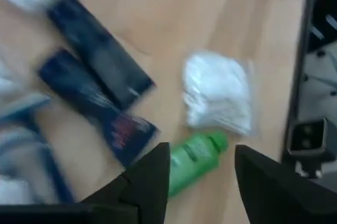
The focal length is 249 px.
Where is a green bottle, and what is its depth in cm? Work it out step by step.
Position in the image: (194, 162)
Opposite edges: (182, 144), (203, 174)
Size in pixels = √((203 - 182)² + (174 - 144)²) = 37 px
True size ≈ 3.2 cm
Depth = focal length · true size / size in pixels = 249 · 3.2 / 37 = 21.5 cm
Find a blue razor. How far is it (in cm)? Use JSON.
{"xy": [48, 160], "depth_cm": 16.4}
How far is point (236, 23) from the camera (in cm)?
31.5
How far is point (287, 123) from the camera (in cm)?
31.4
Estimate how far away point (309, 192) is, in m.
0.064
